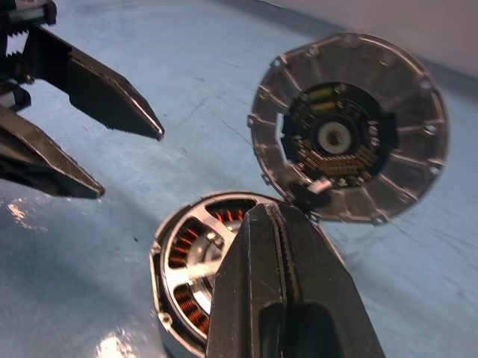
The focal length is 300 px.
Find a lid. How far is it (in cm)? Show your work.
Position in the image: (347, 123)
Opposite edges: (259, 162), (442, 101)
Span in pixels = √((442 - 259)² + (162 - 101)²) = 193 px
Real span ≈ 8.8 cm
Distance = focal length × real span / span in pixels = 300 × 8.8 / 193 = 13.7 cm
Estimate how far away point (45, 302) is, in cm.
14.4
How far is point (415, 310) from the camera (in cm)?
17.3
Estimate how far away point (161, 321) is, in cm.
12.3
